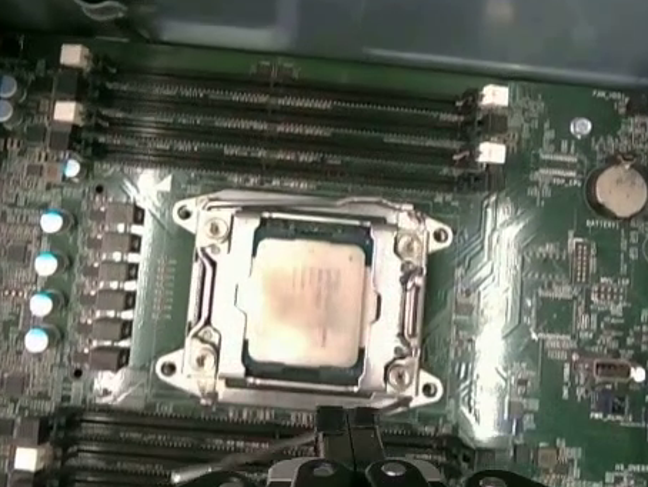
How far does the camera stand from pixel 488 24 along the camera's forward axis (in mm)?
179

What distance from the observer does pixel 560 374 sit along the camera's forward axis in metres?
0.213

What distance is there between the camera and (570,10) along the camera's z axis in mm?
164

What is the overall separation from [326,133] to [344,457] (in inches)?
4.71

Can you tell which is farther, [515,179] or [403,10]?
[515,179]

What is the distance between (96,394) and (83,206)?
67mm

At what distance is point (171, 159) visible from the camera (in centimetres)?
20.5

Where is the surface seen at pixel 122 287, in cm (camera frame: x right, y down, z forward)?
(-7.2, 1.6, 20.1)

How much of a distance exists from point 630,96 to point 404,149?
0.092 meters

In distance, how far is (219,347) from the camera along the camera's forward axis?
0.658 feet

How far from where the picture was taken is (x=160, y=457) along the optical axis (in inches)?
7.85

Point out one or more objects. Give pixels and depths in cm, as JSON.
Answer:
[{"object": "lowered cpu cover", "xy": [388, 302], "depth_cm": 20.2}]

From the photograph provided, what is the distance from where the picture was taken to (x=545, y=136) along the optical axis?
0.709 ft

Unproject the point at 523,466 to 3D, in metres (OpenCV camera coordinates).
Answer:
(0.072, 0.080, 0.210)

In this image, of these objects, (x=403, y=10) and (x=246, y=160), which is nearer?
(x=403, y=10)

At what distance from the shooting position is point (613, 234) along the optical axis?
8.51 inches

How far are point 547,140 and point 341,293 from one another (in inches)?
3.88
